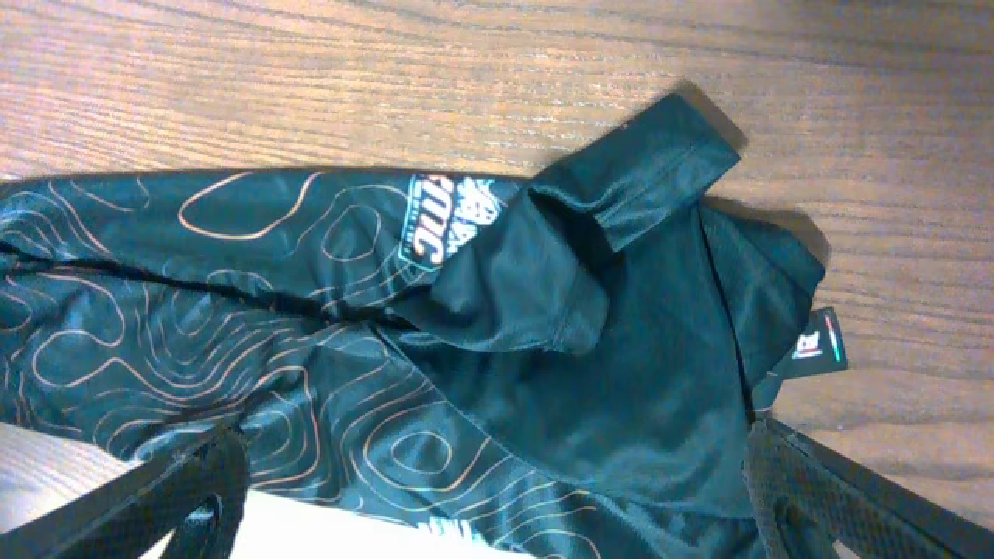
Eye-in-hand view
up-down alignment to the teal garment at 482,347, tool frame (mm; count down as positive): 61
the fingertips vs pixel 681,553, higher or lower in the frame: higher
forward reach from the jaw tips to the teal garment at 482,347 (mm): 137
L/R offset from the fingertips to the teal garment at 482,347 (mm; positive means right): -6
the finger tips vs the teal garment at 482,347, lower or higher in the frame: lower
